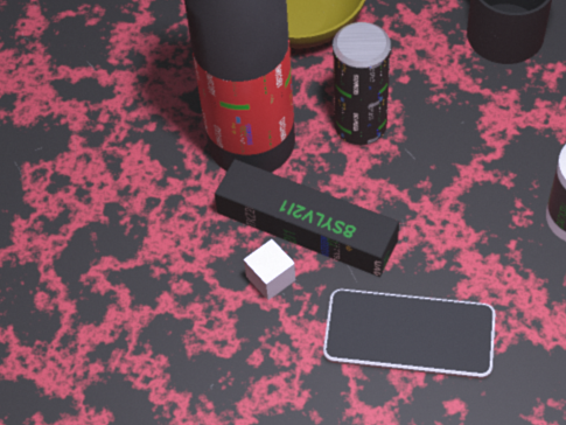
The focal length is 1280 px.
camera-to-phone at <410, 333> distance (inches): 45.4
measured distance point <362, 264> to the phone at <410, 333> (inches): 3.2
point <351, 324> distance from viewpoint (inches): 45.7
